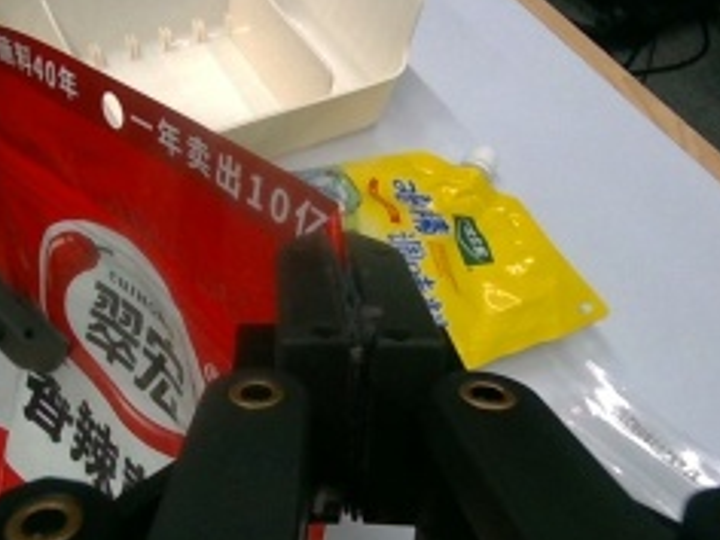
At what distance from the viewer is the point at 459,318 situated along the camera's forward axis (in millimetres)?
353

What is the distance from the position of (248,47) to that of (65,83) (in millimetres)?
326

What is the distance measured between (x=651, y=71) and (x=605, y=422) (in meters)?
1.505

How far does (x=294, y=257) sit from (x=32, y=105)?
3.83 inches

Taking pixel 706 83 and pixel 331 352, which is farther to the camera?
pixel 706 83

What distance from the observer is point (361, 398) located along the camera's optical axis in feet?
0.263

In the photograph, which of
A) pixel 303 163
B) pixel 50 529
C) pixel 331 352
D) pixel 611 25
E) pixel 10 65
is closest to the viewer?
pixel 50 529

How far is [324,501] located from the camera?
0.082 metres

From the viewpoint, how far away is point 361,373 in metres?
0.080

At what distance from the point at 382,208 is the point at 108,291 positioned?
229mm

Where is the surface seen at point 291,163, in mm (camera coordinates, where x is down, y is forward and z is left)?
(-66, 408, 43)

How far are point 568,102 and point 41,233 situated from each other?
418mm

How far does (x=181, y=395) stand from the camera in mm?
163

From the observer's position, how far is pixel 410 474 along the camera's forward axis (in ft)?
0.265

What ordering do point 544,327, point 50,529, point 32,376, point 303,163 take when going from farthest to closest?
point 303,163 → point 544,327 → point 32,376 → point 50,529

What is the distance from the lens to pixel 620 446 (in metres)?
0.349

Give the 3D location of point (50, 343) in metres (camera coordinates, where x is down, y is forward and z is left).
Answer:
(0.022, 0.187, 0.092)

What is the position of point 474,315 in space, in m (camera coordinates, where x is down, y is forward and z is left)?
(0.024, 0.359, -0.058)

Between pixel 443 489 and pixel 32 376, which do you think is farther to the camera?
pixel 32 376

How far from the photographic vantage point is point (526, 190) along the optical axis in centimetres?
44.0

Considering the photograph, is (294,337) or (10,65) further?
(10,65)

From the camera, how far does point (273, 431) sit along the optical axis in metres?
0.064

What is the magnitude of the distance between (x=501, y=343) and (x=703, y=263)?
16.5 centimetres
